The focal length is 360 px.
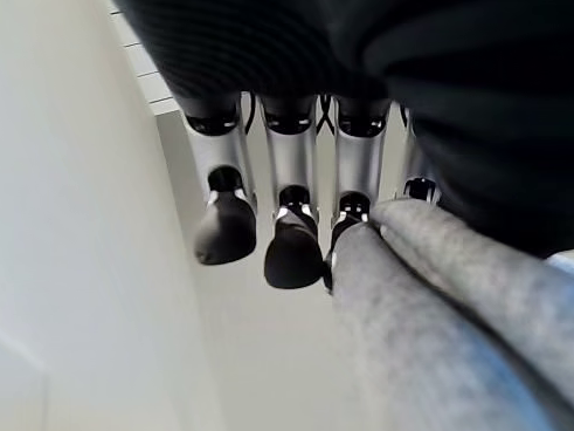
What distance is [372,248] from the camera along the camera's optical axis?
0.095 m

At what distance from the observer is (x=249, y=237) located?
137 mm

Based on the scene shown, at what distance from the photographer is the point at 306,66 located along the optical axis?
85 mm

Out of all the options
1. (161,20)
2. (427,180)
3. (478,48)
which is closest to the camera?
(478,48)

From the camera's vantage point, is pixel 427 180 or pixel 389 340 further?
pixel 427 180

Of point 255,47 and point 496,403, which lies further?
point 255,47

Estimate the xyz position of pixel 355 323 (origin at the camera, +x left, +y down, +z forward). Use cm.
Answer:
(-1.6, 2.4, 7.9)

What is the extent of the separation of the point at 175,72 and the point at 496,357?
90 millimetres

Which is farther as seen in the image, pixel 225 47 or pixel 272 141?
pixel 272 141

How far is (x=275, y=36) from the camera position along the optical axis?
7.9cm

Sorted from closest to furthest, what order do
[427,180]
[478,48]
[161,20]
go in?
[478,48]
[161,20]
[427,180]

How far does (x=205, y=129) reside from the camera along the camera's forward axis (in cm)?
12.6

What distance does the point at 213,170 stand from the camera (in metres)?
0.136

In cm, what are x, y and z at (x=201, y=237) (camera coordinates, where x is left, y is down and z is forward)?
(3.0, 0.8, 13.2)

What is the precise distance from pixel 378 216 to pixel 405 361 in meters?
0.049

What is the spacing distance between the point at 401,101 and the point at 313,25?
0.076 feet

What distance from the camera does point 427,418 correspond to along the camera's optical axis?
0.057 m

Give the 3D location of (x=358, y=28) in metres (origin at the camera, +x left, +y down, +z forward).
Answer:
(-0.012, -0.030, 0.063)

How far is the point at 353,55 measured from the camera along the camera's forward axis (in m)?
0.068

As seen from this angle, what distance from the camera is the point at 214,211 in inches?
5.30

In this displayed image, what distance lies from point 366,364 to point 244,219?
77mm
